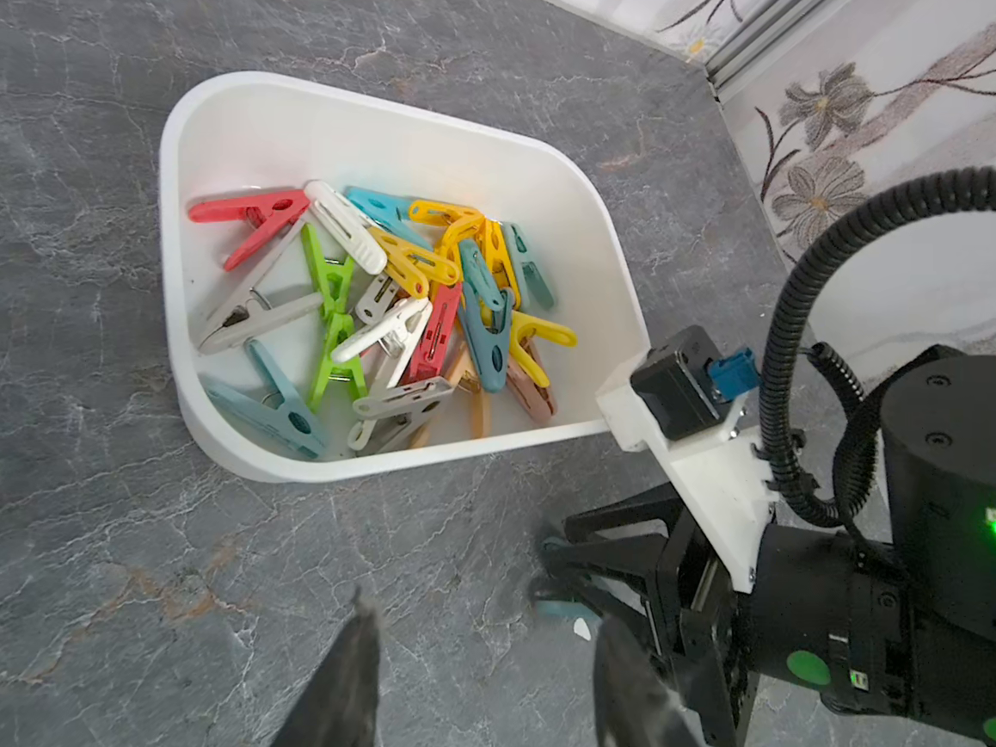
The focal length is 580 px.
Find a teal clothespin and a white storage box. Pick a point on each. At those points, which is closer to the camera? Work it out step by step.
Teal clothespin: pixel (533, 285), depth ~ 37.6 cm
White storage box: pixel (258, 131), depth ~ 26.1 cm
Compare the depths: 26.1 < 37.6
Closer to the camera: white storage box
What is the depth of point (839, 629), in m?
0.206
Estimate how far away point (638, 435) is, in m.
0.235
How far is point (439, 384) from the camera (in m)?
0.292
